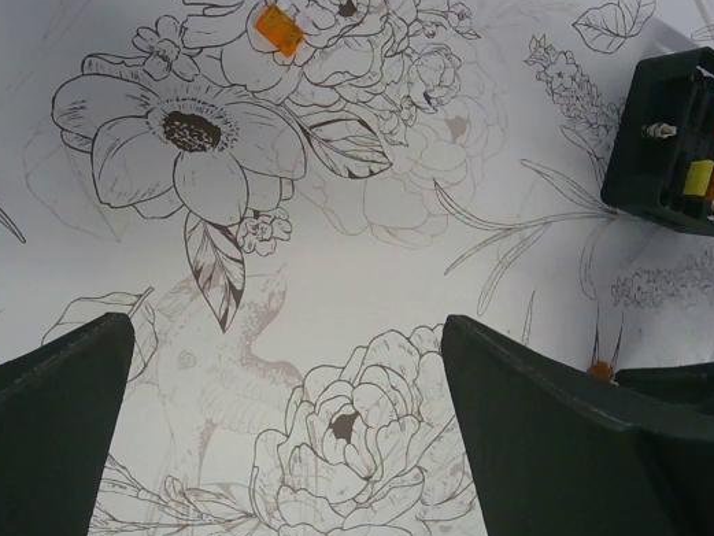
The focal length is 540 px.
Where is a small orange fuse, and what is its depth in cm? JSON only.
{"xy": [277, 25], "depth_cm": 21.7}
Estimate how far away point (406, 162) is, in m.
0.25
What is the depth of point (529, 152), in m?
0.28
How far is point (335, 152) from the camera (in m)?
0.24
